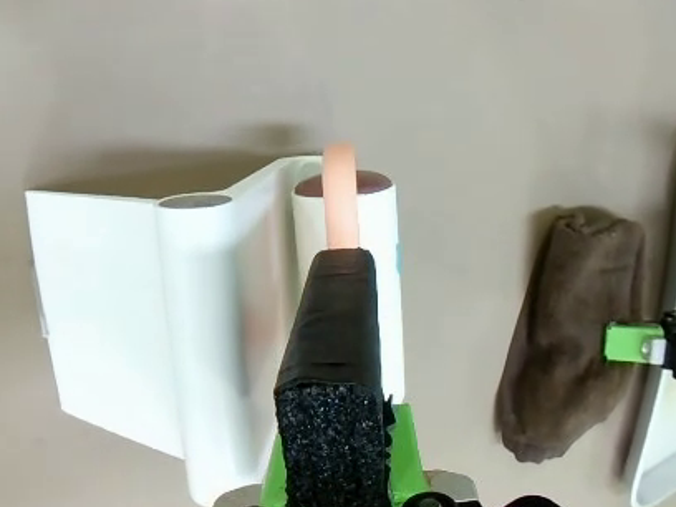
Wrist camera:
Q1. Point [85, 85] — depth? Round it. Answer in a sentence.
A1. The camera sees point [85, 85] at a depth of 23 centimetres.

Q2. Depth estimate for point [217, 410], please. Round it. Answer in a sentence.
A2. Point [217, 410] has a depth from the camera of 19 centimetres.

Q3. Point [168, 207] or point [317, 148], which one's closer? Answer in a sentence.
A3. Of point [317, 148] and point [168, 207], the camera is closer to point [168, 207].

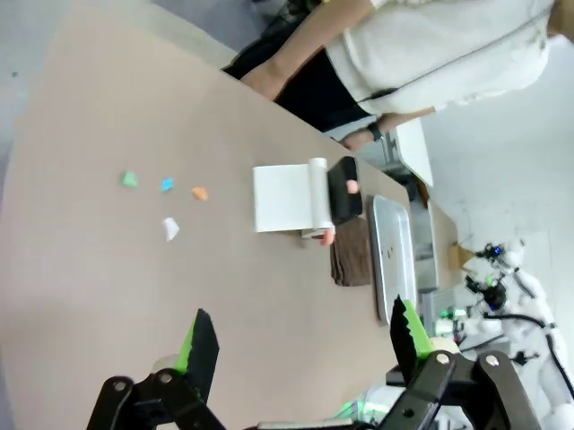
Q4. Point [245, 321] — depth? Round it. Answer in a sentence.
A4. The camera sees point [245, 321] at a depth of 43 centimetres.

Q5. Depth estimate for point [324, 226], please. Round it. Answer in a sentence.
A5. Point [324, 226] has a depth from the camera of 47 centimetres.

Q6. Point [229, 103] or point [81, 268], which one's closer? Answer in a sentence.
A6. Of point [81, 268] and point [229, 103], the camera is closer to point [81, 268].

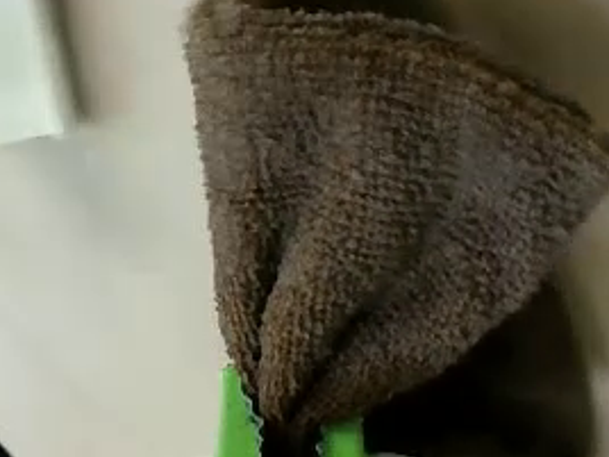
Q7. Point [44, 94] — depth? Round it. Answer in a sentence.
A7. The camera sees point [44, 94] at a depth of 28 centimetres.

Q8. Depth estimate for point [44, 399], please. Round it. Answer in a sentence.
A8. Point [44, 399] has a depth from the camera of 49 centimetres.

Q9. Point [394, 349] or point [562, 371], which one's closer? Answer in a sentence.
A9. Of point [562, 371] and point [394, 349], the camera is closer to point [394, 349].

